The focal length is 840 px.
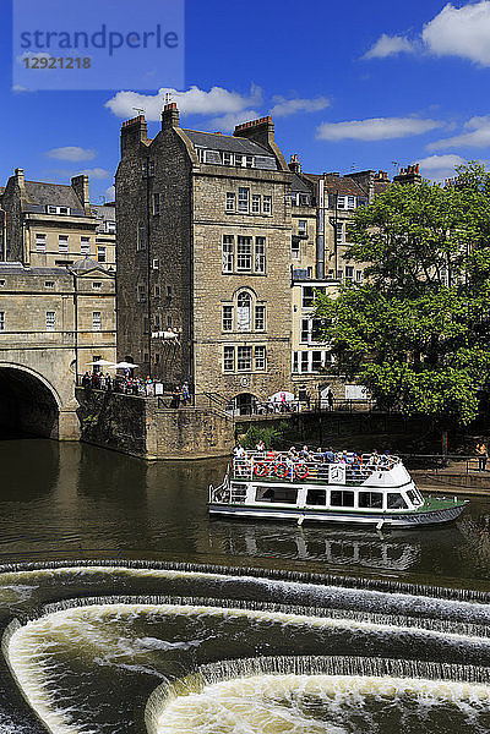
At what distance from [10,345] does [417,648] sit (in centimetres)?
4069

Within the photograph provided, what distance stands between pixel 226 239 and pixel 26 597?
34711 millimetres

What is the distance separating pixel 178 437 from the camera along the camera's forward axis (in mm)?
51125

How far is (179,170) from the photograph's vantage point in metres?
56.8

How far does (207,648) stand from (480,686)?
7.44 meters

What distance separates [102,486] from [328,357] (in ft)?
80.0

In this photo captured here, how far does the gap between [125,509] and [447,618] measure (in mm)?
17901

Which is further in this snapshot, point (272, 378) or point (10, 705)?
point (272, 378)

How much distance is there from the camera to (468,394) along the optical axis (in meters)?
41.8

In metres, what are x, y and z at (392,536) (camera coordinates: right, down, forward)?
(6.07, 6.97, 34.41)

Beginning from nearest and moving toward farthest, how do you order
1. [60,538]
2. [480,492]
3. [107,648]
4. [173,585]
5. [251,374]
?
[107,648] → [173,585] → [60,538] → [480,492] → [251,374]

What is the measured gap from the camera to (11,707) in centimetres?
1967

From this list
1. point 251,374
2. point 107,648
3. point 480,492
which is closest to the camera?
point 107,648

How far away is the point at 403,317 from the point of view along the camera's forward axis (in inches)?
1705

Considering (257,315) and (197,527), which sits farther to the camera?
(257,315)

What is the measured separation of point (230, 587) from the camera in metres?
28.1

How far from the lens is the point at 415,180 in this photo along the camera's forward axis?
247 feet

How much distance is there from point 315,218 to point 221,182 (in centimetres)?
1916

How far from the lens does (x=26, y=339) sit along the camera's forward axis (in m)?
58.3

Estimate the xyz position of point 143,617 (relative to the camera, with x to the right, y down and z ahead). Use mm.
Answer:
(-3118, 7729, 25828)

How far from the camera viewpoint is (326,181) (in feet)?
255

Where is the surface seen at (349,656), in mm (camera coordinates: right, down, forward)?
(2868, 7933, 22922)

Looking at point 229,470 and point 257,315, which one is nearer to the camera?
point 229,470
